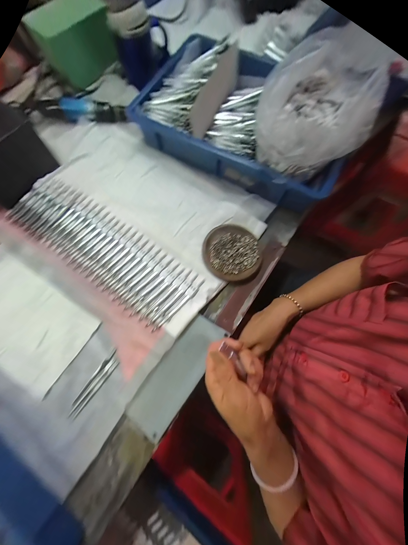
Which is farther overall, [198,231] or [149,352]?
[198,231]

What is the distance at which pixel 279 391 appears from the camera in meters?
0.300

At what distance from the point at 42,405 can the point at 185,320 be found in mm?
268

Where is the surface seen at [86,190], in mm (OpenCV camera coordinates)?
(-258, -180, 415)

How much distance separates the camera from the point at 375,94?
0.301 metres

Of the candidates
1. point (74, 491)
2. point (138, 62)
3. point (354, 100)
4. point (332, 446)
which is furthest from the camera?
point (138, 62)

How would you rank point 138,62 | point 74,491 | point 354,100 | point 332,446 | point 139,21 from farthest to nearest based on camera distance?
point 138,62
point 139,21
point 354,100
point 74,491
point 332,446

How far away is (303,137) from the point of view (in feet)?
1.031

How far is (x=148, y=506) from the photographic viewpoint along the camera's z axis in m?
0.413

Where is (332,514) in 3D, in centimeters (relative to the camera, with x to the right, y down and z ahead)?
(13.7, 25.7, 20.1)

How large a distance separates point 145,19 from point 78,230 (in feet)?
1.532

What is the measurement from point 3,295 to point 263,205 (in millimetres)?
537

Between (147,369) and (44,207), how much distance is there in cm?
39.2

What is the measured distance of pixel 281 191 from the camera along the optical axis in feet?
1.189

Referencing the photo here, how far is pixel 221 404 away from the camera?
219 millimetres

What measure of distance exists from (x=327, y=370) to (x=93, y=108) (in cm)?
69.7

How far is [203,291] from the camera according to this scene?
349 millimetres

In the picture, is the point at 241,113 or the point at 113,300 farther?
the point at 241,113

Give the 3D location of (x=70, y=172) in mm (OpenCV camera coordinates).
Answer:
(-303, -228, 429)

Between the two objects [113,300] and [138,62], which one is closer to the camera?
[113,300]

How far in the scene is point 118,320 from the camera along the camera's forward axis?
0.342 metres

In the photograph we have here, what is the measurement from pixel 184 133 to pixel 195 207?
15.1 centimetres

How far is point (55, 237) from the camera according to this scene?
389 mm
